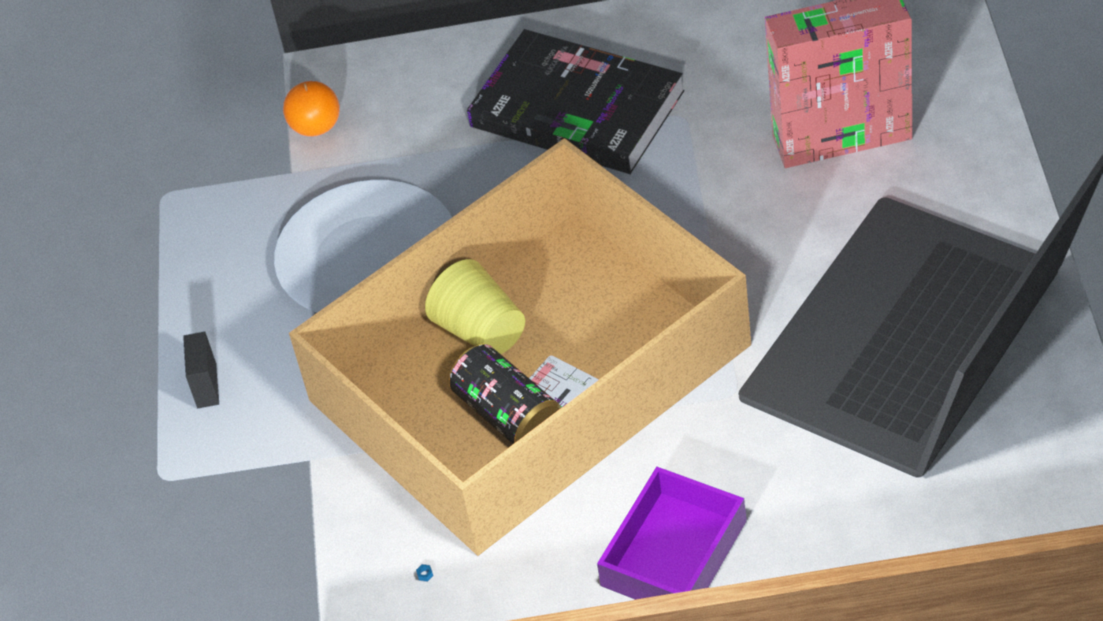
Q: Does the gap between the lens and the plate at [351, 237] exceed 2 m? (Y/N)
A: Y
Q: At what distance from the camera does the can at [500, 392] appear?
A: Around 2.7 m
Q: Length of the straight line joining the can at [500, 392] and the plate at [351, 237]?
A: Around 0.4 m
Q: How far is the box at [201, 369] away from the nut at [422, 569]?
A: Around 0.4 m
